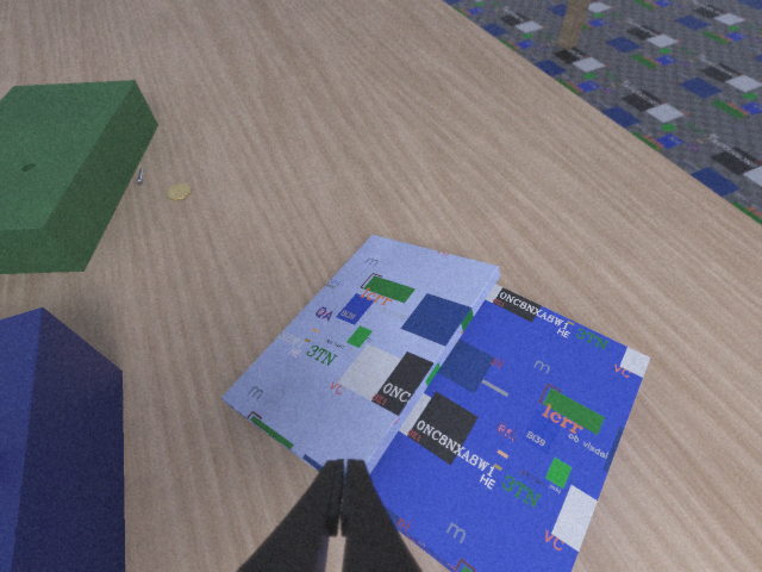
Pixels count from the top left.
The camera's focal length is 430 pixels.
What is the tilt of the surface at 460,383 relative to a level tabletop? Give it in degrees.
0
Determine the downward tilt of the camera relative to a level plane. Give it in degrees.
54
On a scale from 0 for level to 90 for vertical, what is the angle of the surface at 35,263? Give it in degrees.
90
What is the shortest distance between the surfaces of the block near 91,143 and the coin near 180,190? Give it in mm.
38
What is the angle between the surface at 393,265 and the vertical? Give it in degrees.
74
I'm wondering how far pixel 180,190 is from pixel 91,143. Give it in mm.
66
